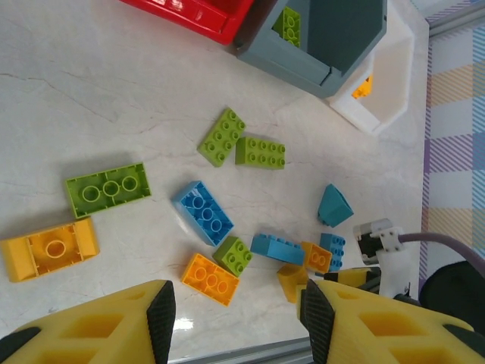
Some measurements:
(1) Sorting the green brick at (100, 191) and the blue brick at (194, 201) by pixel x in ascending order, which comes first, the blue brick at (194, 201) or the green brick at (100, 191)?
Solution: the green brick
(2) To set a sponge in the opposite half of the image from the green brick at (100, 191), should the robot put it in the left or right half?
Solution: right
